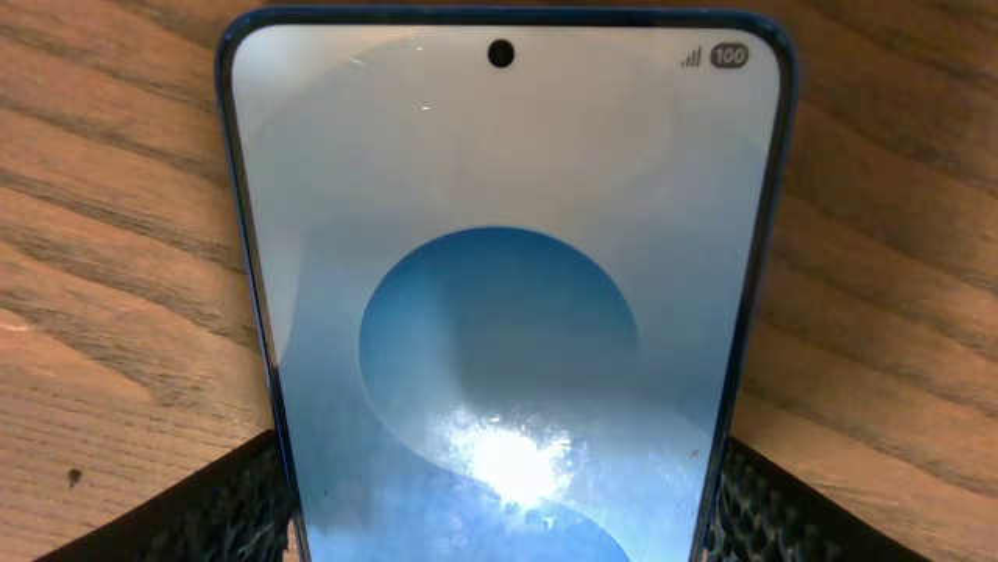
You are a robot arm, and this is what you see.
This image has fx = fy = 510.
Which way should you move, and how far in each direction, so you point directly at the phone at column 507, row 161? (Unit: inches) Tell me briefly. You'd go 0.1 in to the right and 2.2 in up.
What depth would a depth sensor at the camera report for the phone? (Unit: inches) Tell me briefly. 2.7 in.
